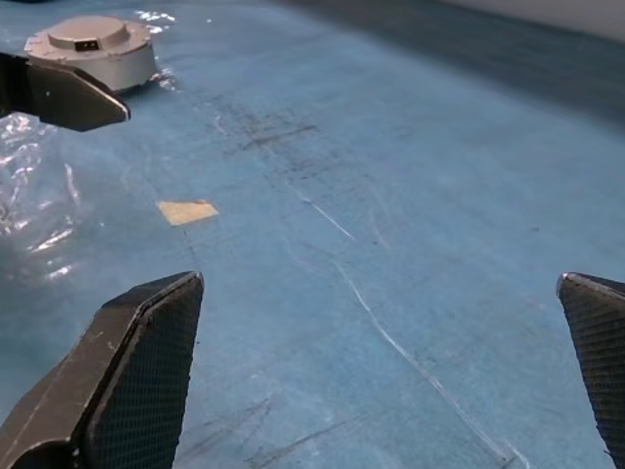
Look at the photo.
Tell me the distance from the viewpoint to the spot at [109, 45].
386 mm
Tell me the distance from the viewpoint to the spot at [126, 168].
315 mm
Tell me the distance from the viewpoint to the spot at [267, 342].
201 mm
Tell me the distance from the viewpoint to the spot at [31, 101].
244 mm
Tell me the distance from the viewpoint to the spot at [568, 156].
327 mm
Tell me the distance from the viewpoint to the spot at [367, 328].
208 mm
